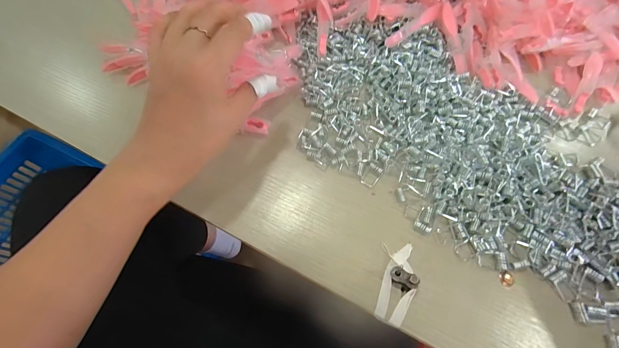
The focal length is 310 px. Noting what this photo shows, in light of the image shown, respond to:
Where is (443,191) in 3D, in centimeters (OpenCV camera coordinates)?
(12.1, 1.5, 28.0)

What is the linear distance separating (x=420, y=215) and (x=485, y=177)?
0.221ft

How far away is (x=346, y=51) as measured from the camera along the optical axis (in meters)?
0.358

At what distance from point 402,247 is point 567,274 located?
0.129m

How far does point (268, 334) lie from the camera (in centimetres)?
56.1

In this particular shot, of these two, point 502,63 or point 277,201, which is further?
point 502,63

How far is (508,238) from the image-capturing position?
0.867 ft

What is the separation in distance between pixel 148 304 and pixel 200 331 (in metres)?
0.106

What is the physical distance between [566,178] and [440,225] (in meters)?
0.127

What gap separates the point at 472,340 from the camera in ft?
0.777

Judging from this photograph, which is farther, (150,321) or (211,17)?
(150,321)

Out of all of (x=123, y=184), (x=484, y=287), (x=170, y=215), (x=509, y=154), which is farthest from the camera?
(x=170, y=215)

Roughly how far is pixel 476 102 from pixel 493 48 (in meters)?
0.068

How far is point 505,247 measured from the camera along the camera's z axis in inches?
10.25

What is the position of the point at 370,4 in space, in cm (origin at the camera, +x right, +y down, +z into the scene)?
(6.9, -19.1, 35.0)

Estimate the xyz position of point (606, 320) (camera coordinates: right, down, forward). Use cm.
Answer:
(22.5, 11.1, 23.5)

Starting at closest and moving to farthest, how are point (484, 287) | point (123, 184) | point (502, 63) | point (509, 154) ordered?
point (123, 184) < point (484, 287) < point (509, 154) < point (502, 63)

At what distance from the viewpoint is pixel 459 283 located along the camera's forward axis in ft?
0.832

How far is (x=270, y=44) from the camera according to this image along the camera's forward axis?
37.4 cm

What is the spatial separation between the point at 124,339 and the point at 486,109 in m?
0.540

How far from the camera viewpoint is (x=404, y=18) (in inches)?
14.12

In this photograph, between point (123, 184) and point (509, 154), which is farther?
point (509, 154)

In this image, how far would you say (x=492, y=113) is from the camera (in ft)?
1.050
